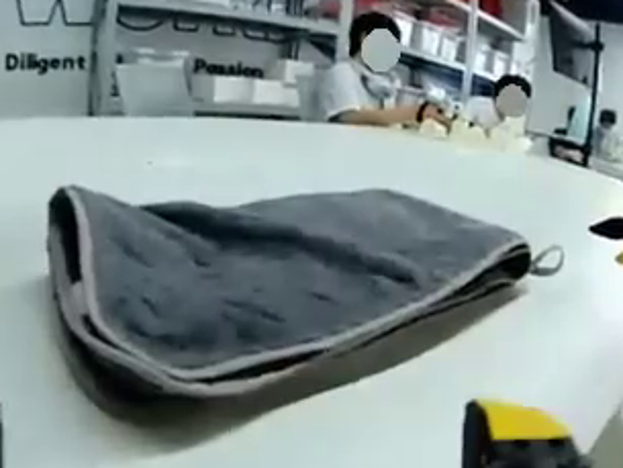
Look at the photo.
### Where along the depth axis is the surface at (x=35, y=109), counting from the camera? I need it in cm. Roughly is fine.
Depth: 219 cm.

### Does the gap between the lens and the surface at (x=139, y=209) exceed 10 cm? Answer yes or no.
yes

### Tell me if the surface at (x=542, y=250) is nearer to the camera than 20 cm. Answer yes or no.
no

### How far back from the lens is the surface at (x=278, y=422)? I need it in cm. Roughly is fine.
Somewhere near 18 cm.

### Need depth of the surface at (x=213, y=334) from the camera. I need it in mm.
The depth is 193 mm.

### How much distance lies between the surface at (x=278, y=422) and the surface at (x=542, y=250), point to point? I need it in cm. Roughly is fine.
I get 41 cm.

